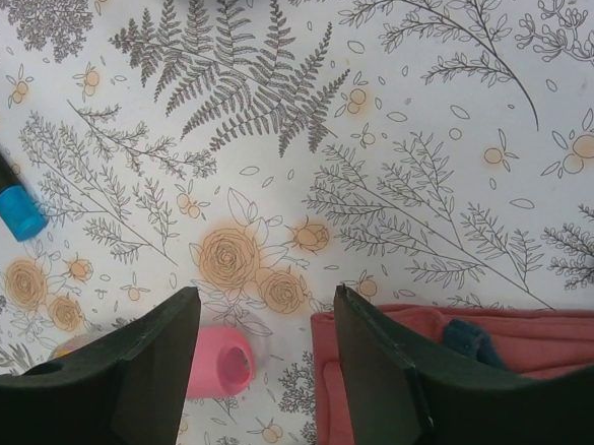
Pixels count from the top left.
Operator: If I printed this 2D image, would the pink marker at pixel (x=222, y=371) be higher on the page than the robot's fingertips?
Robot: nope
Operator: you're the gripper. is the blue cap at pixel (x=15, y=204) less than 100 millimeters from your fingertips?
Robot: nope
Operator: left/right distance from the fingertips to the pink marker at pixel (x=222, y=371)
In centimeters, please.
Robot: left by 2.5 centimeters
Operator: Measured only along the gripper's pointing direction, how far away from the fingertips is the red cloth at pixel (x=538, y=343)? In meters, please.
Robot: 0.007 meters
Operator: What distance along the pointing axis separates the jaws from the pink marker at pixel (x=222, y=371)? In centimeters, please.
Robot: 0.9 centimeters
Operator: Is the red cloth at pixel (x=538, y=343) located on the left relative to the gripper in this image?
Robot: nope
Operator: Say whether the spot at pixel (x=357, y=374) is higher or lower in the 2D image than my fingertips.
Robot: lower
